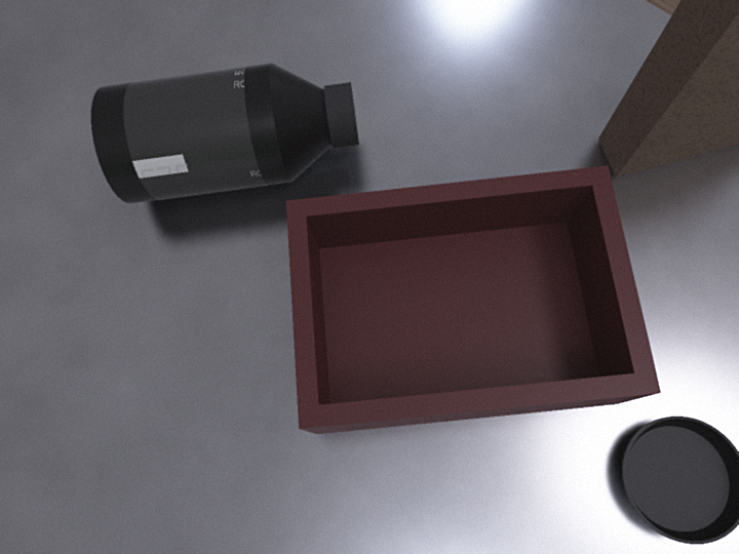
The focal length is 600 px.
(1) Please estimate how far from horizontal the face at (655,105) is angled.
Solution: 90°
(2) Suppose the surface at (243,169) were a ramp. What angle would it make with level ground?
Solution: 73°
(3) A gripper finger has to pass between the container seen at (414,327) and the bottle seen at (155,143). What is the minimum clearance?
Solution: 23 mm
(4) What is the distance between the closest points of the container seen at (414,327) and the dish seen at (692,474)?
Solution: 12 mm
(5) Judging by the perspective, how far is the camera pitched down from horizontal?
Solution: 73°
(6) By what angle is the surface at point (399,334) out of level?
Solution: 0°
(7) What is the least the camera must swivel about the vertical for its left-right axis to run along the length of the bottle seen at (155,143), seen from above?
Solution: 7°
